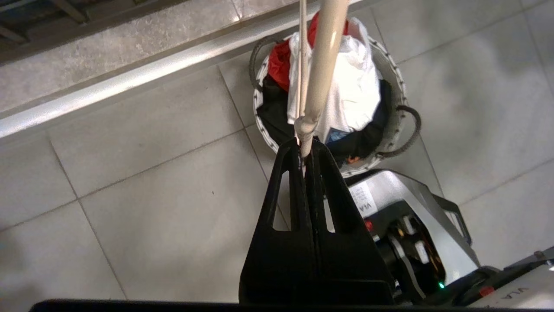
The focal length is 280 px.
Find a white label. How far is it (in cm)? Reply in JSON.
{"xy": [360, 193], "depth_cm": 78.2}
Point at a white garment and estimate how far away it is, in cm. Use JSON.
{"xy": [355, 96], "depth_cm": 54.4}
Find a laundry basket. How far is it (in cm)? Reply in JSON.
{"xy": [387, 150], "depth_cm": 69.0}
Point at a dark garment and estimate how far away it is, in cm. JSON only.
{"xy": [272, 111], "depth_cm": 66.5}
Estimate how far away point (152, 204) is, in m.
0.964
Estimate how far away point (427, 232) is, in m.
0.826
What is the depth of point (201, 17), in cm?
69.3
